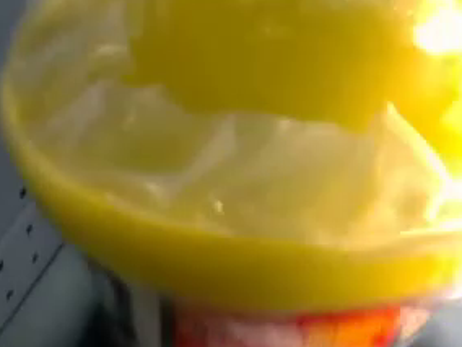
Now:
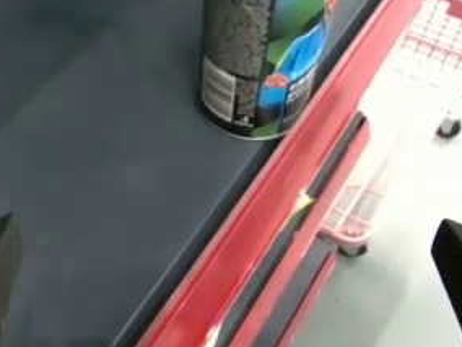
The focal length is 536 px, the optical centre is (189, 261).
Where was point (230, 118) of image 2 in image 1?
out of view
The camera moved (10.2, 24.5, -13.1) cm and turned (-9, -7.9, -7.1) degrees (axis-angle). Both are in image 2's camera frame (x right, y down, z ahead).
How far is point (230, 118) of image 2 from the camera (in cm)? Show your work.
Same point in image 1: out of view, so can't triangulate
Estimated depth ≈ 30.2 cm
